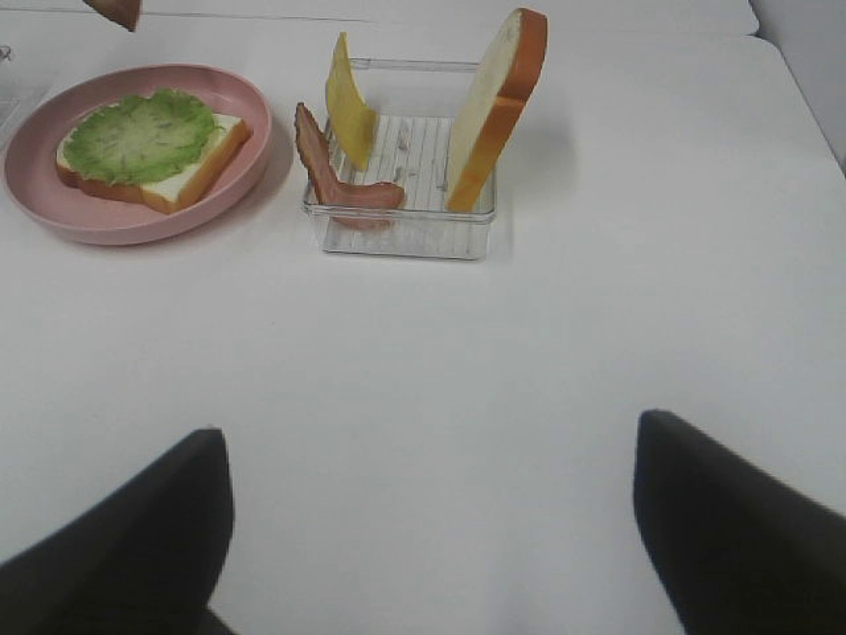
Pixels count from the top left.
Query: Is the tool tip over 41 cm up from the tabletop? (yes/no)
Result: No
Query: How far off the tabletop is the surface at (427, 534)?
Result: 0.0 cm
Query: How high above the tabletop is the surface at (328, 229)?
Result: 2.1 cm
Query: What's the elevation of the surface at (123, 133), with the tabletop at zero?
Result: 2.9 cm
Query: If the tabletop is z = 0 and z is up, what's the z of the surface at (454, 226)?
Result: 3.1 cm
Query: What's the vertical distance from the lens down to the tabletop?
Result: 35.1 cm
